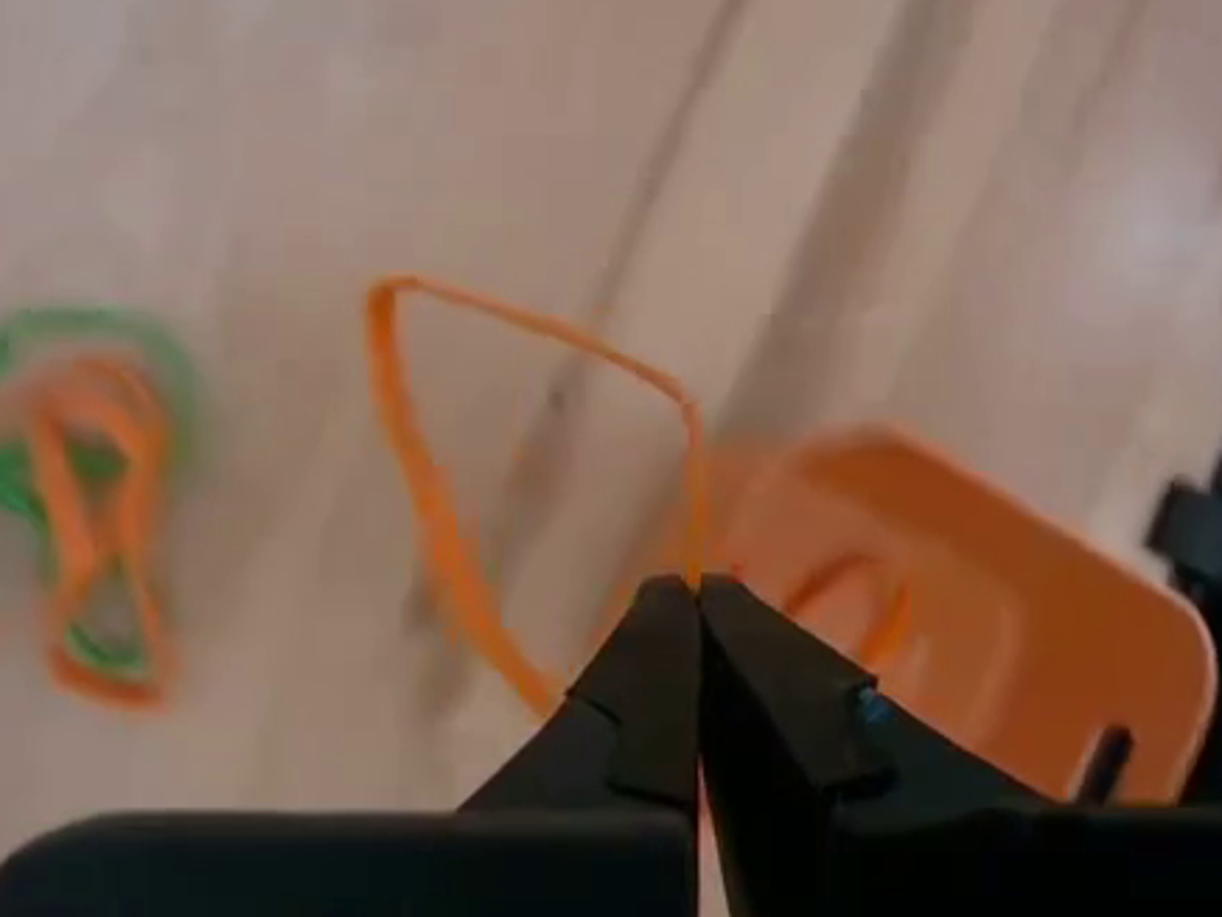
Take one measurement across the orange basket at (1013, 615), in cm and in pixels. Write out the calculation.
Real size ≈ 14.5 cm
Edge pixels: (727, 464), (1199, 746)
Size in pixels = √((1199 − 727)² + (746 − 464)²) = 550 px
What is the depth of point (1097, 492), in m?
0.295
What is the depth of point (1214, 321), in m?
0.303
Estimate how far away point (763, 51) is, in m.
0.232
